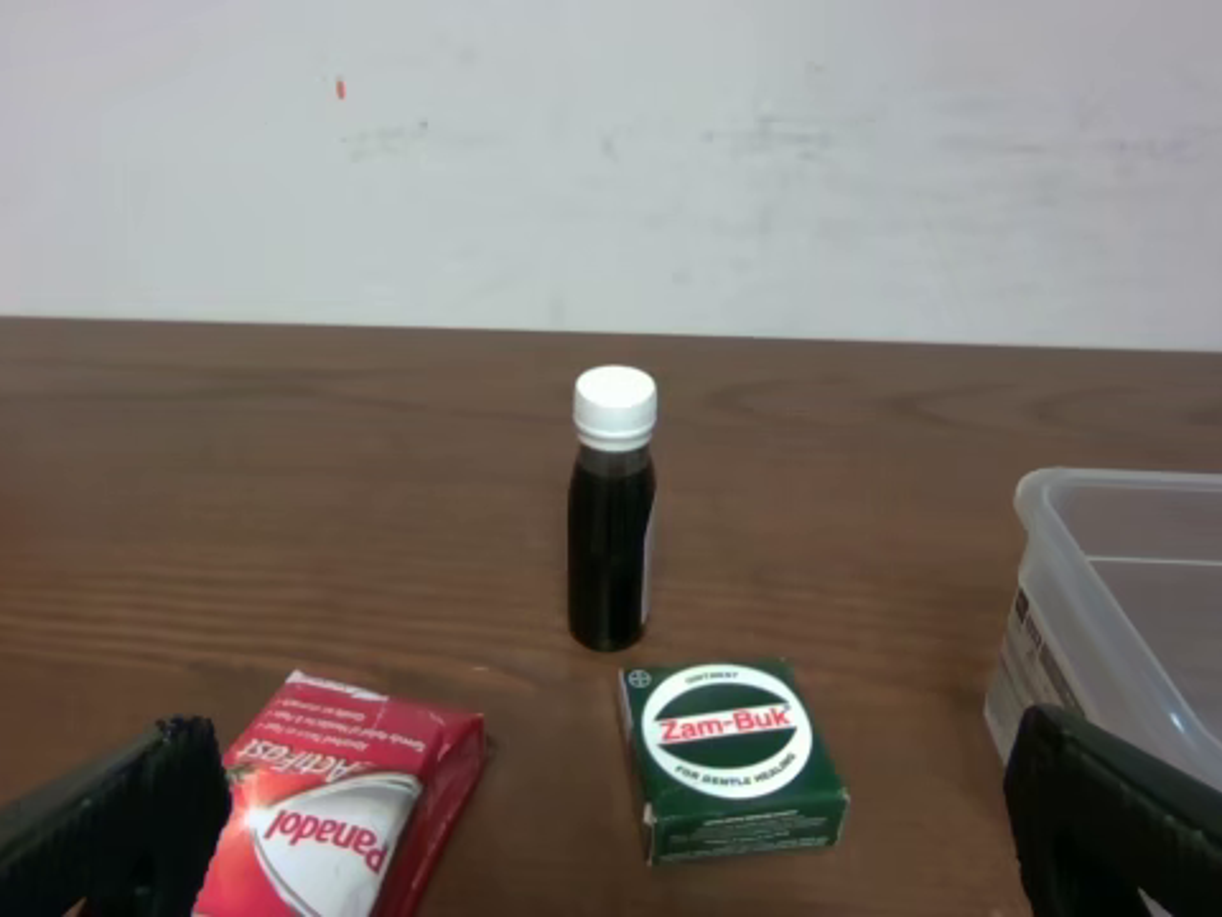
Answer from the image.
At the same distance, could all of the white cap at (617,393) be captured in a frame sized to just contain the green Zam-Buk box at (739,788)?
yes

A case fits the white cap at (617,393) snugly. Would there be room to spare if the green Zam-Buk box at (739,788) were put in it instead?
no

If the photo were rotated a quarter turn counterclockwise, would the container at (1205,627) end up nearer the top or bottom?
top

